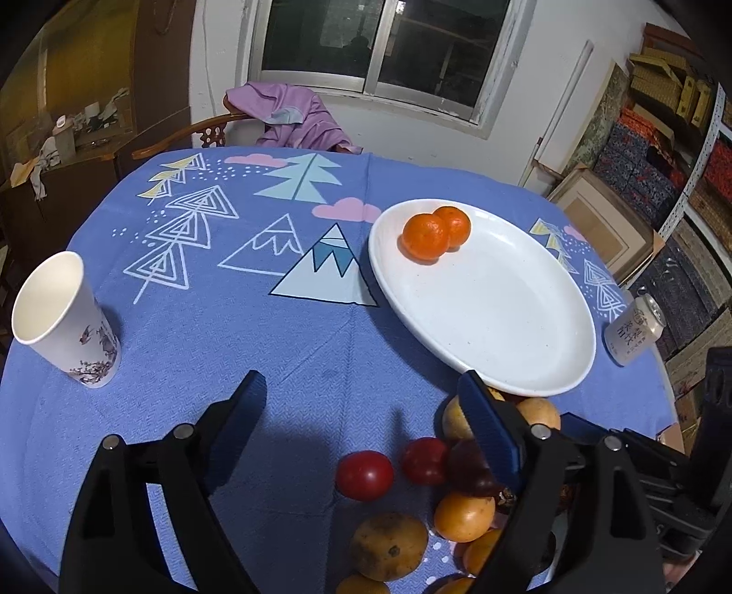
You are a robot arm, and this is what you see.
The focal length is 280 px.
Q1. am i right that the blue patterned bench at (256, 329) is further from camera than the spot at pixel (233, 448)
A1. yes

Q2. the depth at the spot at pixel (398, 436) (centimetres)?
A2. 17.0

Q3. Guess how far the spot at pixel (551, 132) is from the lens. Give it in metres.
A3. 0.971

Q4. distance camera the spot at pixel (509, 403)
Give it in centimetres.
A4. 8.5

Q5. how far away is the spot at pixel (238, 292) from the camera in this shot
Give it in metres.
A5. 0.218

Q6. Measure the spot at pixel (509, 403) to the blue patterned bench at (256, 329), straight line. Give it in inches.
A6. 6.9

